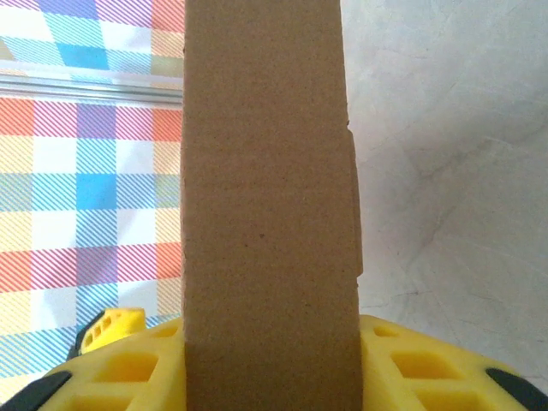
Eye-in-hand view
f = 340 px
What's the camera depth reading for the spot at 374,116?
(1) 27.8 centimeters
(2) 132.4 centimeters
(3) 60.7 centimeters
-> 1
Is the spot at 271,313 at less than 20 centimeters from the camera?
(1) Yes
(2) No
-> 1
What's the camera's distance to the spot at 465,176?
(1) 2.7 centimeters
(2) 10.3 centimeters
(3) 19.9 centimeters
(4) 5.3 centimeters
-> 3
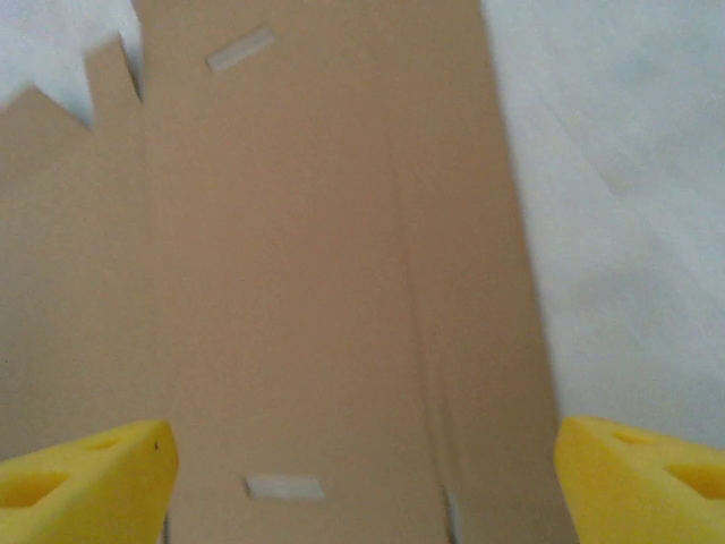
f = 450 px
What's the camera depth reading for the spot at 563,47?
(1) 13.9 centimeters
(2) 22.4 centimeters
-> 1
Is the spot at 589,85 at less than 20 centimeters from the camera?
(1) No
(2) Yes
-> 2
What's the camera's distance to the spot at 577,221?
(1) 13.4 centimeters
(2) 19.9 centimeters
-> 1
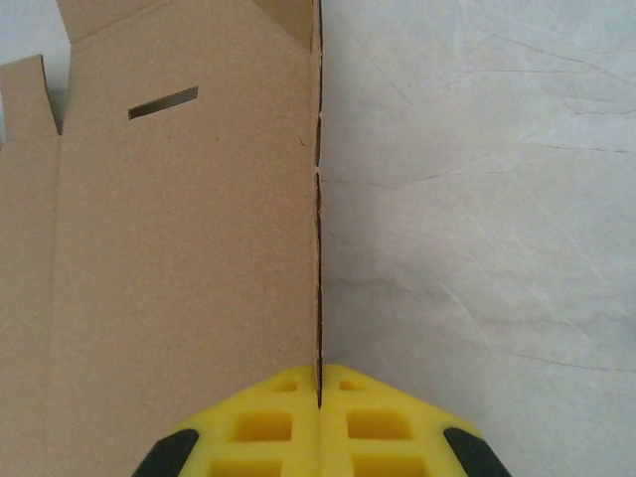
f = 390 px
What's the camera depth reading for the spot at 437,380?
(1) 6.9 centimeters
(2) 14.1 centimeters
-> 2
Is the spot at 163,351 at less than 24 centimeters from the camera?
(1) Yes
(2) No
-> 1
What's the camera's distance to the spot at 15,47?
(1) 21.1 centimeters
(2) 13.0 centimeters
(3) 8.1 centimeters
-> 1
